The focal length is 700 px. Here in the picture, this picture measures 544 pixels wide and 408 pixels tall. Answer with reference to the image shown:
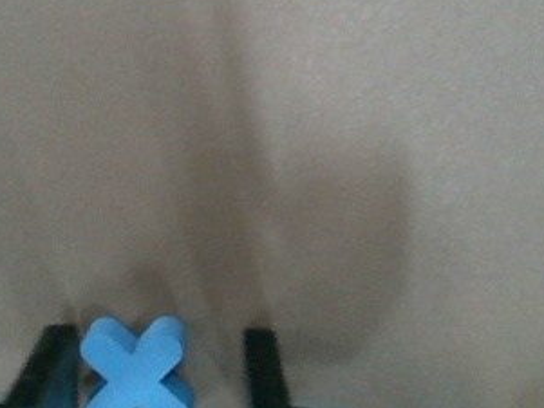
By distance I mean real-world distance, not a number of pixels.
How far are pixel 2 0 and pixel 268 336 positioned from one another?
0.090 m

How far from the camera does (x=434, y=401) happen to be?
0.165 m

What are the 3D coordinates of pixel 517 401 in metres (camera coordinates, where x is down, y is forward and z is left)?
(0.043, 0.166, -0.054)

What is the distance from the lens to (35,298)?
15.4cm

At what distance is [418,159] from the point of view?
0.147m

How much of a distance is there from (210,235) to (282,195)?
0.018m

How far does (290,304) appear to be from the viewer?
0.156 m

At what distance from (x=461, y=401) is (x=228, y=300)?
0.187 feet

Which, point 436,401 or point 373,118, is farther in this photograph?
point 436,401

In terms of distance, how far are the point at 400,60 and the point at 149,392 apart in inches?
3.39

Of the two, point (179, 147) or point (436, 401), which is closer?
point (179, 147)

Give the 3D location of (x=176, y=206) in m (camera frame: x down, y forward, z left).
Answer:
(0.000, 0.148, 0.020)

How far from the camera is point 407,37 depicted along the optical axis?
0.453 ft

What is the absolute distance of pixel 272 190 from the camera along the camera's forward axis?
14.8 cm

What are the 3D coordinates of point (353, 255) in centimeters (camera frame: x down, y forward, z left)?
(1.1, 15.3, -1.7)

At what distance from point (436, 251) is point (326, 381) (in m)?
0.038

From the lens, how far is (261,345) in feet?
0.506

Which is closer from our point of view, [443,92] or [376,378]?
[443,92]

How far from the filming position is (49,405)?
0.137m

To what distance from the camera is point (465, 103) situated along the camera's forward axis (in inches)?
5.64

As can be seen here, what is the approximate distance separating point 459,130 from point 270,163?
0.127ft
